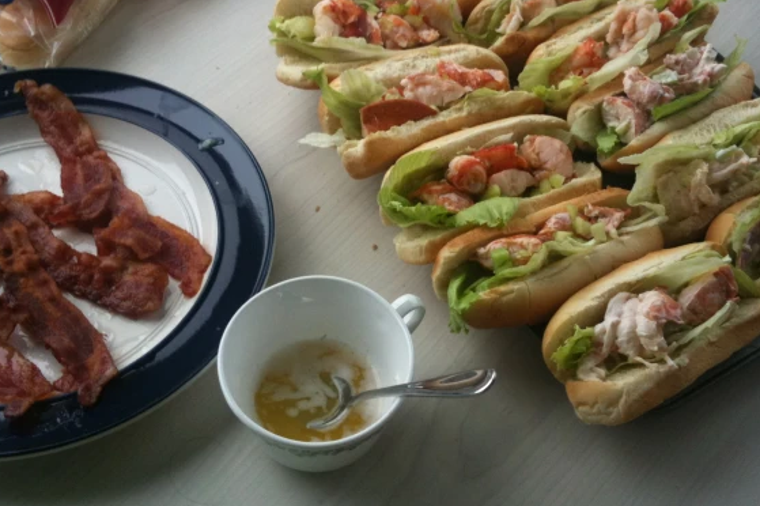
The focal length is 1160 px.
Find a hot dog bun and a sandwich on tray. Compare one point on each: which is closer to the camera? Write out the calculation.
Hot dog bun: at (657, 376), depth ~ 63.5 cm
Sandwich on tray: at (412, 104), depth ~ 74.8 cm
Compare the depths: 63.5 < 74.8
Closer: hot dog bun
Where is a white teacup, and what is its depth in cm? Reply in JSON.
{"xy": [316, 323], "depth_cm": 64.9}
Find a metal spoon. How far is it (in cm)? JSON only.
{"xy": [408, 391], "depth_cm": 60.3}
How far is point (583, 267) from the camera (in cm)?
68.3
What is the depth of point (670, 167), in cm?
72.2
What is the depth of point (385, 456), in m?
0.649
